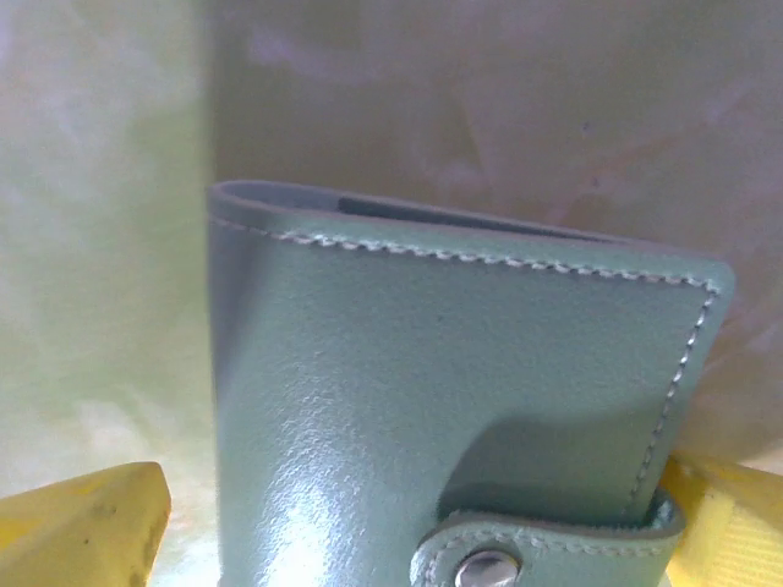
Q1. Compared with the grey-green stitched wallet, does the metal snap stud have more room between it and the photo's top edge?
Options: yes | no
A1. yes

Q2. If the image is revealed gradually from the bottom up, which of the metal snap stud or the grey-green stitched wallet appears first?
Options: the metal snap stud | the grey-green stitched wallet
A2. the metal snap stud

